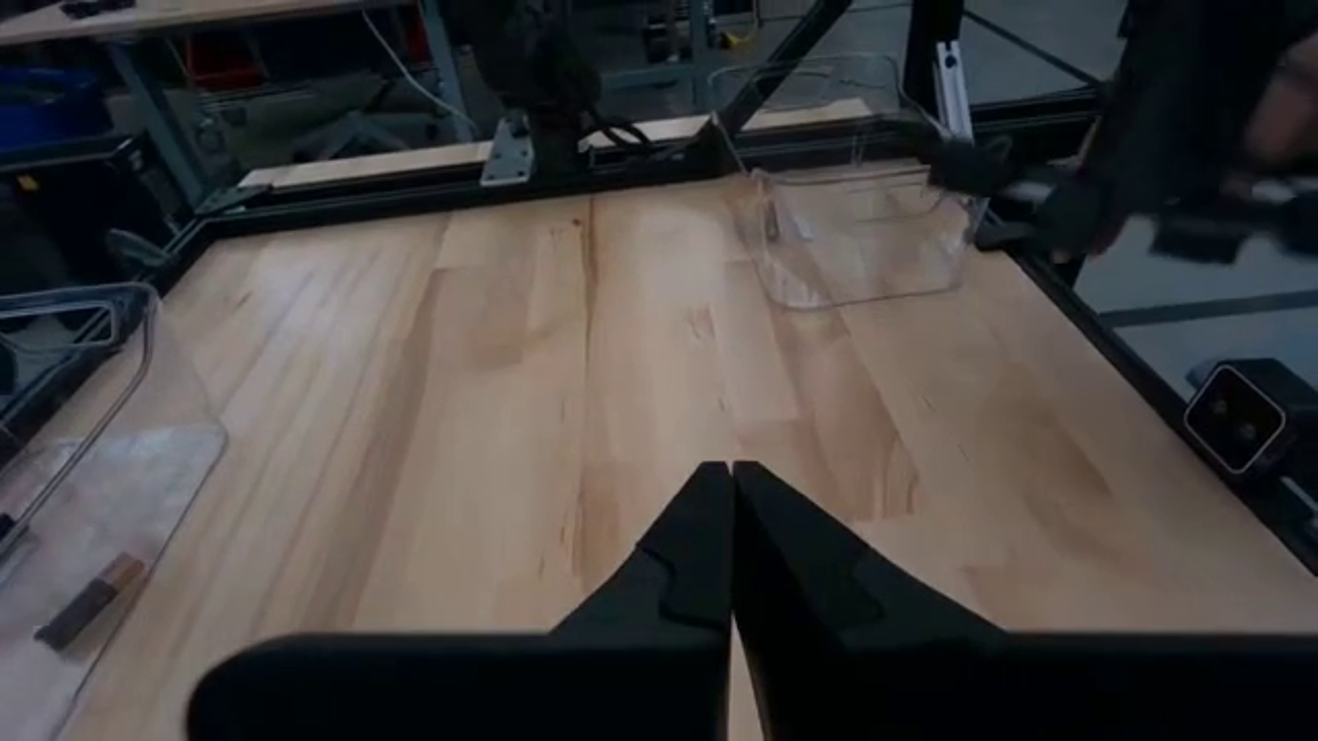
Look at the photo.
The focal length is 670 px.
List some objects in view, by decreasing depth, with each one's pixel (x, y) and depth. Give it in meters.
clear plastic bin: [859, 229]; 0.458 m
black camera: [1255, 418]; 0.319 m

